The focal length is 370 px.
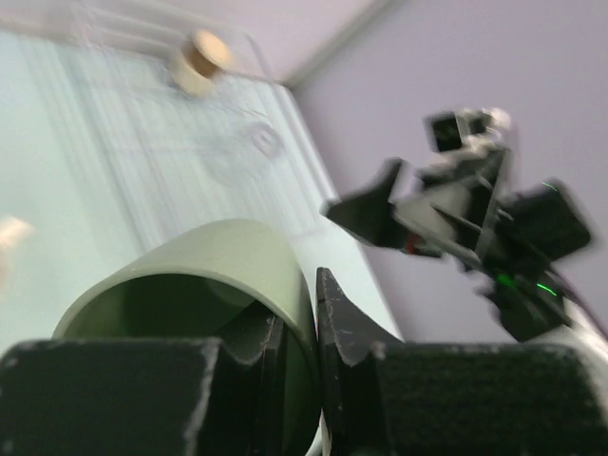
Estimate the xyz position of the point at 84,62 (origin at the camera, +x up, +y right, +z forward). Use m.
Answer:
(0.246, -0.325, 0.535)

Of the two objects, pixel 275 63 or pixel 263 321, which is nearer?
pixel 263 321

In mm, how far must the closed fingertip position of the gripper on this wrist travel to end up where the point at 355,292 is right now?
673

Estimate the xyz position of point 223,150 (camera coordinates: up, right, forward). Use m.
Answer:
(0.146, -0.152, 0.676)

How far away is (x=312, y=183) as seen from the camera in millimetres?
842

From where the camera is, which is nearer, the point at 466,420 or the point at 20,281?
the point at 466,420

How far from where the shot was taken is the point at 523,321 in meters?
0.376

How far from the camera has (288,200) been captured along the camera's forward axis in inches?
29.74

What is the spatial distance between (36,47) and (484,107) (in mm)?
755

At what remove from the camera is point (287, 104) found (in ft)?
2.934

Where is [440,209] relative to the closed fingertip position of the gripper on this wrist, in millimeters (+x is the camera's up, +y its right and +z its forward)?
(35, 106, 141)

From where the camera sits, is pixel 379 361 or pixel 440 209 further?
pixel 440 209

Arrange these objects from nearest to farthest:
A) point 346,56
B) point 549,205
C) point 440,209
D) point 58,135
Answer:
1. point 440,209
2. point 549,205
3. point 58,135
4. point 346,56

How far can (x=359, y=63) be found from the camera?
0.862 metres

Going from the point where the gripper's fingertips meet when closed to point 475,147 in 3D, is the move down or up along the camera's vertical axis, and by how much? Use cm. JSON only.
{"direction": "up", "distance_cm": 10.0}

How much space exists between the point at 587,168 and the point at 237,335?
0.787 meters

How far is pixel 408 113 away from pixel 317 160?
0.757ft

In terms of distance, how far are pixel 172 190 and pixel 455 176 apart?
1.361 ft

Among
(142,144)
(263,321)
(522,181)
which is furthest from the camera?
(522,181)

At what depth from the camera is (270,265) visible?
0.124 meters

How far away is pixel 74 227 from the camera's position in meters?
0.442

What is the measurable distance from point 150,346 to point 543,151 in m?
0.817

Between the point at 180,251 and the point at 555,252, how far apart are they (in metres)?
0.348

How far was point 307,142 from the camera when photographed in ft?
2.932

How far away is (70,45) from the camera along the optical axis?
0.530 m

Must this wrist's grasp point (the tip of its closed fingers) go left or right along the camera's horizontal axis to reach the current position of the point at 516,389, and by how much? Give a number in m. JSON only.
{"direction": "right", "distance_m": 0.020}

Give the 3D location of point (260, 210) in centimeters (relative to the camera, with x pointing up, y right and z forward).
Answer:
(3.8, -8.6, 68.8)
